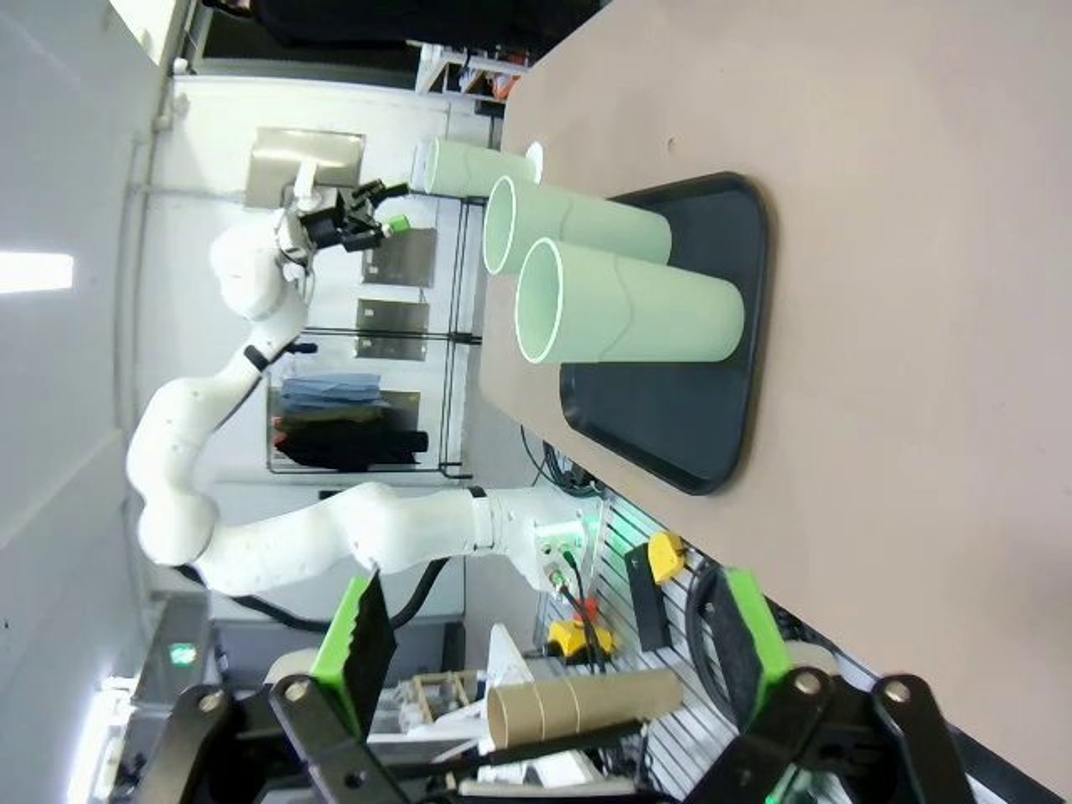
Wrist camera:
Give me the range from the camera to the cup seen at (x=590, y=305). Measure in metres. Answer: 0.385 metres
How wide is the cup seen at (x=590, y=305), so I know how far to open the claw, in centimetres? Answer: 7.2 centimetres
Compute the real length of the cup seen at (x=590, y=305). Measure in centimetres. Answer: 17.1 centimetres
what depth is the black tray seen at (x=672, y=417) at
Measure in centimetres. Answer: 53.5 centimetres
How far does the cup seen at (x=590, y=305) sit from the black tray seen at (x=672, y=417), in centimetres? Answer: 18.7 centimetres
